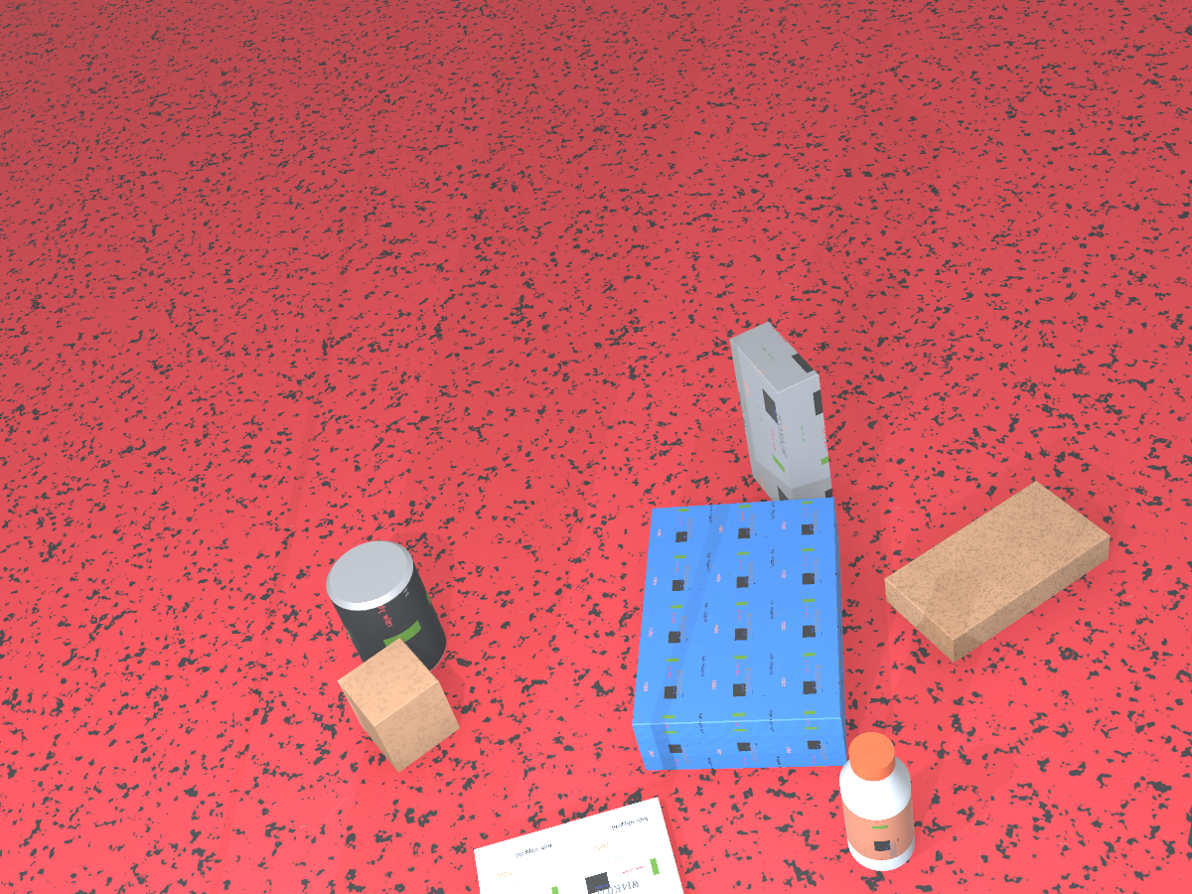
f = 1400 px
From the lens, the can at (384,602) is about 112.8 cm away.
The segment joining the box at (781,415) and the can at (384,602) has a length of 35.3 cm.
Along the camera's viewing axis, the box at (781,415) is 113.8 cm out.
The range from the camera to the surface at (812,491) is 121.0 cm.
Looking at the bottle at (877,804) and the surface at (997,491), what sits nearer the lens is the bottle at (877,804).
Taking depth into account, the surface at (338,585) and the bottle at (877,804) are 46.7 cm apart.
